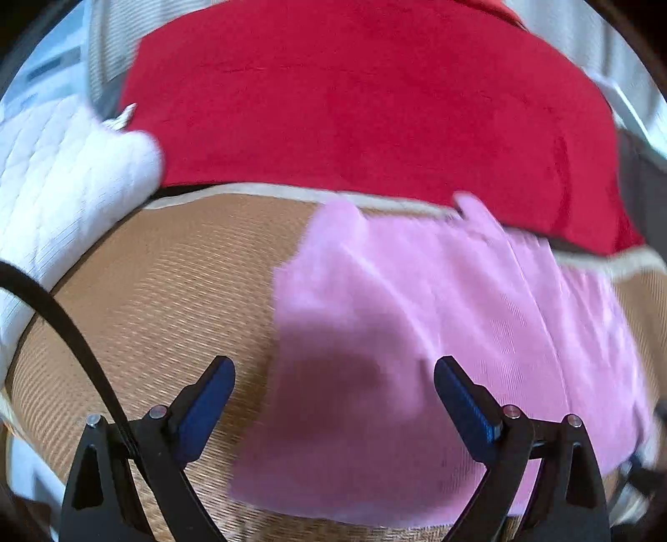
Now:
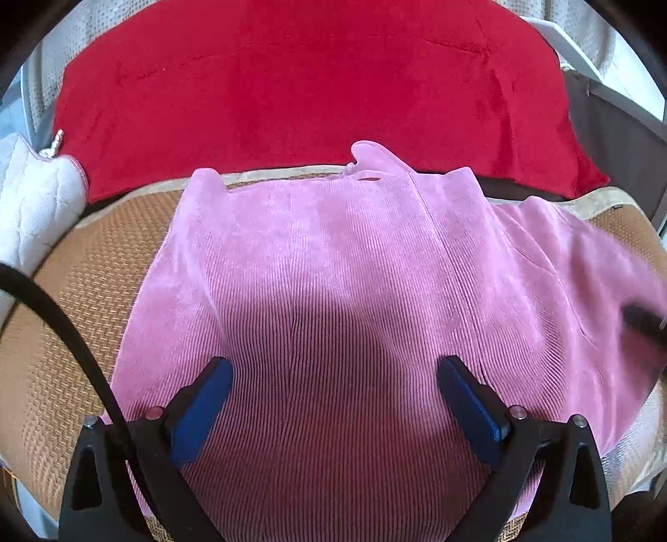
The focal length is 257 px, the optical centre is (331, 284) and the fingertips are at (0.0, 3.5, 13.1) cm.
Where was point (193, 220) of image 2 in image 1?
[334, 243]
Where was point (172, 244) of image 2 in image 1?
[311, 260]
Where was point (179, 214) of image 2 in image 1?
[319, 234]
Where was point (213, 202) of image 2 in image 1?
[352, 230]
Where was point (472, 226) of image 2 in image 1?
[554, 295]
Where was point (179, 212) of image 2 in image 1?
[317, 232]
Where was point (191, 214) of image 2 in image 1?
[334, 238]
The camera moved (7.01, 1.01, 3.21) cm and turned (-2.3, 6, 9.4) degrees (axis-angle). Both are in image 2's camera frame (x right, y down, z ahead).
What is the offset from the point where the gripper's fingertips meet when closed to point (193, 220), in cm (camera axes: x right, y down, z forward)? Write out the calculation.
Match in image 1: (334, 243)
Lens distortion: too large to triangulate
Depth ≈ 16.4 cm
Right of the camera ≈ -10.1 cm
Down from the camera ≈ -4.7 cm
From the fingertips = (right, down, depth) − fingertips = (-10.1, -4.7, 16.4) − (0.0, 3.5, 13.1) = (-10.1, -8.2, 3.3) cm
Between the fingers? no
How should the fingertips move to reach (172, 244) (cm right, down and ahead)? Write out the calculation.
Match in image 1: (311, 260)
Lens distortion: too large to triangulate
Depth ≈ 15.2 cm
Right of the camera ≈ -11.0 cm
Down from the camera ≈ -2.7 cm
From the fingertips = (right, down, depth) − fingertips = (-11.0, -2.7, 15.2) − (0.0, 3.5, 13.1) = (-11.0, -6.2, 2.1) cm
Between the fingers? no
